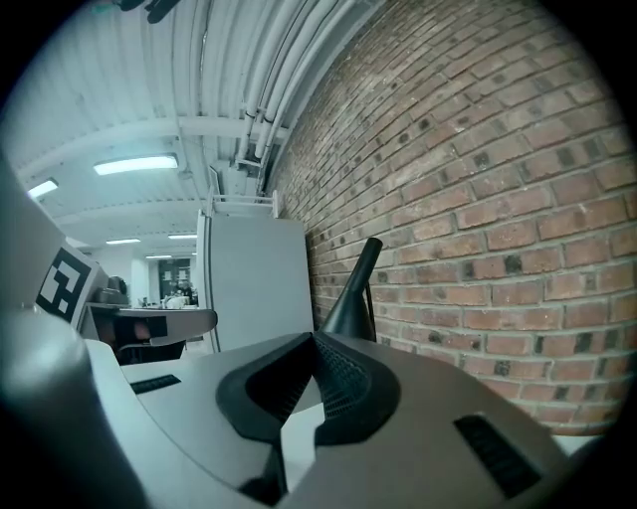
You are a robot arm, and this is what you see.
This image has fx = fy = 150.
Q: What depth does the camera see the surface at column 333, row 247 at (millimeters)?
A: 716mm
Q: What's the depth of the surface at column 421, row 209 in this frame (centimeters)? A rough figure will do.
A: 35cm
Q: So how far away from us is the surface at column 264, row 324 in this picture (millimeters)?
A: 653mm
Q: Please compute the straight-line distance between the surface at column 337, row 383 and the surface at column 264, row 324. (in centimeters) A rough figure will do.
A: 68cm
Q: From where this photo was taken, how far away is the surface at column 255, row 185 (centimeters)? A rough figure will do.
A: 194cm
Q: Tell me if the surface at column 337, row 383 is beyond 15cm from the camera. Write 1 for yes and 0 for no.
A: 0
